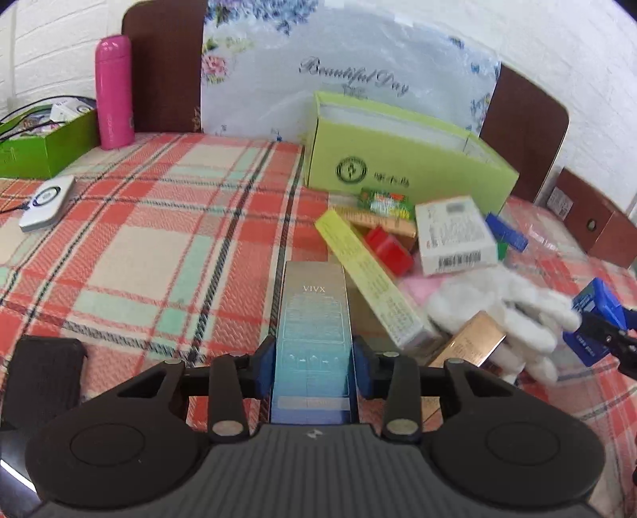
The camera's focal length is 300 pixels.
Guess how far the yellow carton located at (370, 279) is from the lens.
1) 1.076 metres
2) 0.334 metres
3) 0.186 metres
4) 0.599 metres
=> 3
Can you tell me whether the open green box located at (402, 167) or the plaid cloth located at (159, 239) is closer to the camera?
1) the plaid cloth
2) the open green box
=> 1
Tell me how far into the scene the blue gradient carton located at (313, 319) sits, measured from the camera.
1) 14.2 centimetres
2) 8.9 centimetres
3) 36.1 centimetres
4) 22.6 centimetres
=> 1
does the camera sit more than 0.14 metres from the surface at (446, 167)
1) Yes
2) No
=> 1
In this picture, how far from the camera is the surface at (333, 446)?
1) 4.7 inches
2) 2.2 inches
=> 2
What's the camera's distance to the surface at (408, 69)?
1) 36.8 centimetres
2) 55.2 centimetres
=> 1
